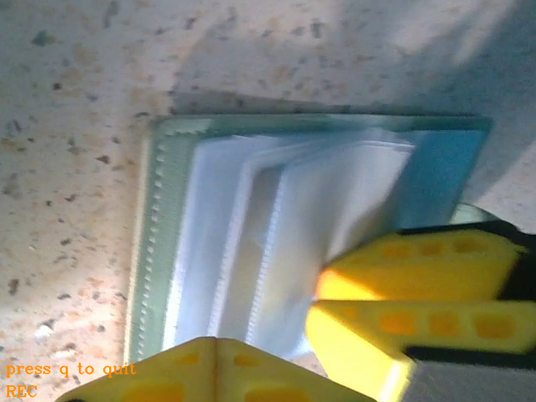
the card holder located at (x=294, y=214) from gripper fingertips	5.2 cm.
